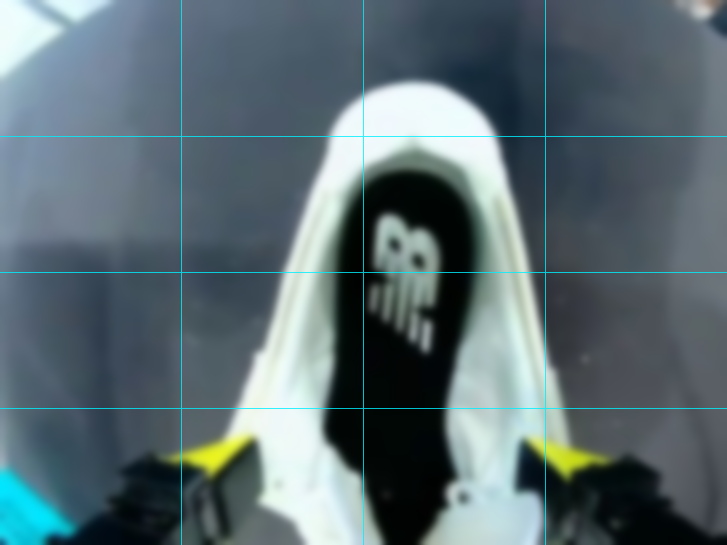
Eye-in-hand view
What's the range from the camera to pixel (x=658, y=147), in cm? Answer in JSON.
{"result_cm": 17.9}
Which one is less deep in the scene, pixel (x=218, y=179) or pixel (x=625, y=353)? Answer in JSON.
{"result": "pixel (x=625, y=353)"}
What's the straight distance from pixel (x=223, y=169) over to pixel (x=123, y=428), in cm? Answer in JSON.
{"result_cm": 22.7}
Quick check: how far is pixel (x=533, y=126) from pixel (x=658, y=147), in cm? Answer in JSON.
{"result_cm": 10.0}
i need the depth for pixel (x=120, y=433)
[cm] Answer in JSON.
{"result_cm": 23.7}
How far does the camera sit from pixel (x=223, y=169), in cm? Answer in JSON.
{"result_cm": 22.3}
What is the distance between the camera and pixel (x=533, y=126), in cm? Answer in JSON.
{"result_cm": 19.4}
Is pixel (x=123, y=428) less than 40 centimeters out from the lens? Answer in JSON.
{"result": true}
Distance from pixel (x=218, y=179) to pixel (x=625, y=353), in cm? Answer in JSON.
{"result_cm": 29.0}
